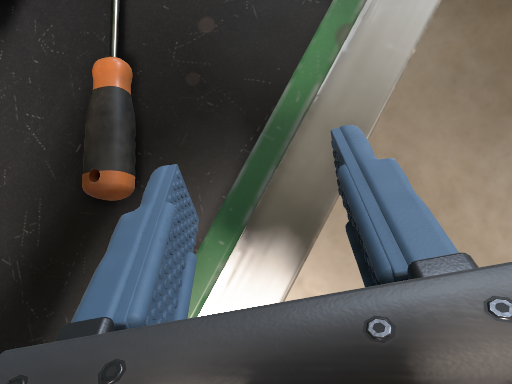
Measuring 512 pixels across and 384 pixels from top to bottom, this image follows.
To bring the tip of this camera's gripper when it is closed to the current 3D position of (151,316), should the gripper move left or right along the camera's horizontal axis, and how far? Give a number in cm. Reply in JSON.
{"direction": "left", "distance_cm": 2.9}

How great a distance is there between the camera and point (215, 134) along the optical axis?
0.28 metres

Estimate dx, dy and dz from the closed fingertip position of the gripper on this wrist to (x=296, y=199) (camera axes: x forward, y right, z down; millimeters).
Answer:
(40, 19, 10)

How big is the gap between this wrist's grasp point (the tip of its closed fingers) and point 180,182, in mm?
31

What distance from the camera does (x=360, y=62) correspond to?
199 mm

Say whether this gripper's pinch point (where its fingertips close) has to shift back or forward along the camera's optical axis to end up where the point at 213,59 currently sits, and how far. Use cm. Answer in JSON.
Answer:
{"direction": "forward", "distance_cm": 13.7}

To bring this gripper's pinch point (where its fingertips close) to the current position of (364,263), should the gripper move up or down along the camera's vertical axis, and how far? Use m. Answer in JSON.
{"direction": "down", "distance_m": 0.027}

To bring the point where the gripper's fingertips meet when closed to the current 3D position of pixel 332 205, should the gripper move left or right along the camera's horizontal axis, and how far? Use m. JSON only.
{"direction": "right", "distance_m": 0.036}

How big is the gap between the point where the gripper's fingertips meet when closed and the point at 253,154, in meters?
0.04

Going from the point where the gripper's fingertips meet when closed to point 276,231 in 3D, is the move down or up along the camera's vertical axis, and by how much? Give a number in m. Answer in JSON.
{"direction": "down", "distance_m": 0.025}

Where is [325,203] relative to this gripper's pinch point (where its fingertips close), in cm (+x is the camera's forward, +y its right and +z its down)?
(3.8, 3.3, 1.2)

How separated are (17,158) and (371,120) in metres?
0.26

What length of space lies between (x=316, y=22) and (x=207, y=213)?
160mm

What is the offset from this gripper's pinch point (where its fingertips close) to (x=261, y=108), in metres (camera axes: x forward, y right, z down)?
(0.127, 0.002, -0.054)

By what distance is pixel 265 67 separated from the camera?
0.933 feet

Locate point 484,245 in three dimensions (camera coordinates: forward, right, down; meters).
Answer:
(1.047, 0.615, 0.144)

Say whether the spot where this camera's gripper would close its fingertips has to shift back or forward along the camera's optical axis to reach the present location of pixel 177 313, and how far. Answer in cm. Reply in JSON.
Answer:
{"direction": "back", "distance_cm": 3.8}

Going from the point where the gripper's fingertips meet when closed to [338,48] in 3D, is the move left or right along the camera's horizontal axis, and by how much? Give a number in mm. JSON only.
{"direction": "right", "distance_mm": 41}

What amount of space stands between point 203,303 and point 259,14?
0.21m

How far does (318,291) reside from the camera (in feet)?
3.55
